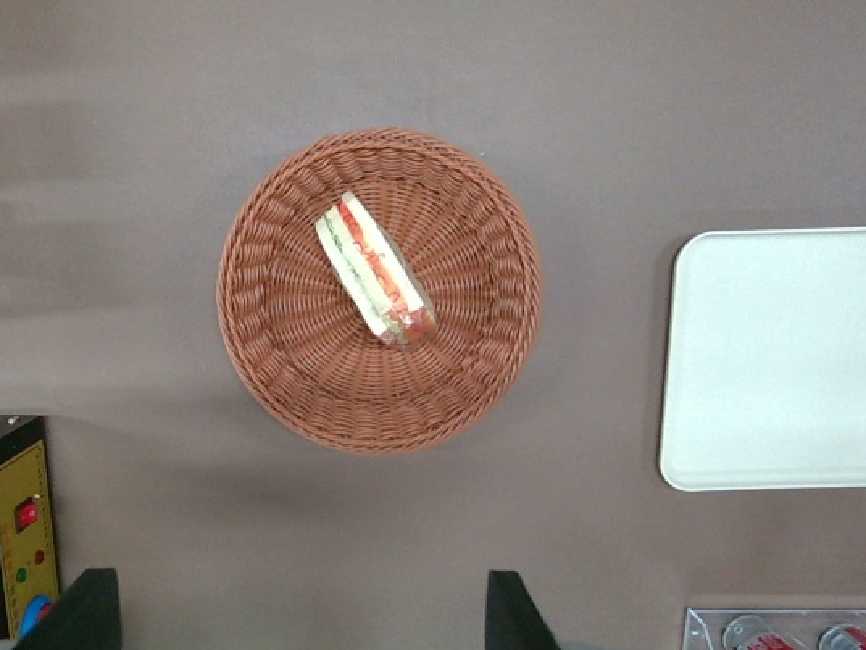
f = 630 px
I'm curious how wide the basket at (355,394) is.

29.3 cm

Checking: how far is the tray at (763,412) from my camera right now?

64.1 cm

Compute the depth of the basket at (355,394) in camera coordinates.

62.9 cm

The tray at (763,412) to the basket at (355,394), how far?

42.1 cm

